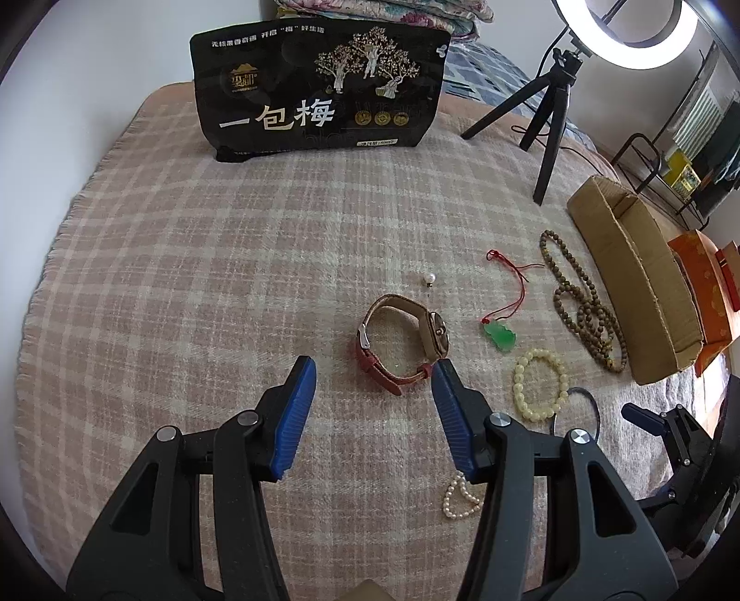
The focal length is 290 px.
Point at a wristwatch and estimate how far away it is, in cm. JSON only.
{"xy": [433, 330], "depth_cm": 17.9}
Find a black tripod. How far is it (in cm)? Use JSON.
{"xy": [558, 82], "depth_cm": 20.3}
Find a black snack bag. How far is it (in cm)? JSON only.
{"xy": [286, 84], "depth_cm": 19.6}
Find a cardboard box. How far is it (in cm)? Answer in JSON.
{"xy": [597, 216], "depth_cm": 24.7}
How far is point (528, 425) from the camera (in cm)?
17.5
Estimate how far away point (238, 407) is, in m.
0.153
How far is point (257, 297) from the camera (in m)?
0.188
